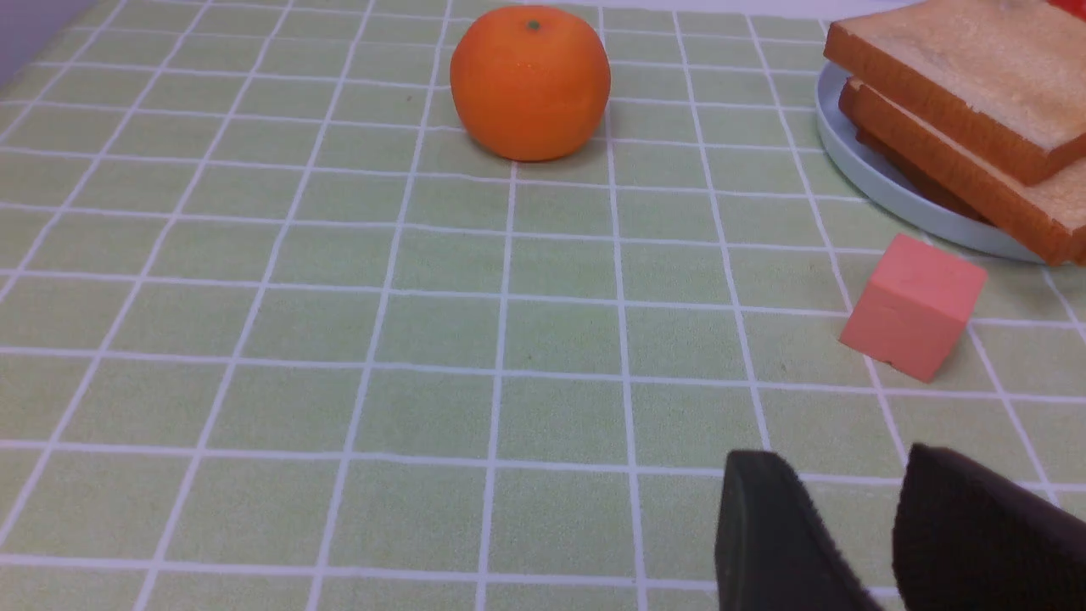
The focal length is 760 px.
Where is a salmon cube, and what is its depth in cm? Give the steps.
Location: (915, 308)
Edges: (887, 363), (941, 250)
Size in the image = √((941 − 887)² + (363 − 250)²) = 125 px
Physical size ≈ 4.6 cm
Depth = focal length × physical size ÷ size in the image = 760 × 4.6 ÷ 125 = 28.0 cm
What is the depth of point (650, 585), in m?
0.225
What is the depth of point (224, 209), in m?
0.326
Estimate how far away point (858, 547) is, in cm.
23.8
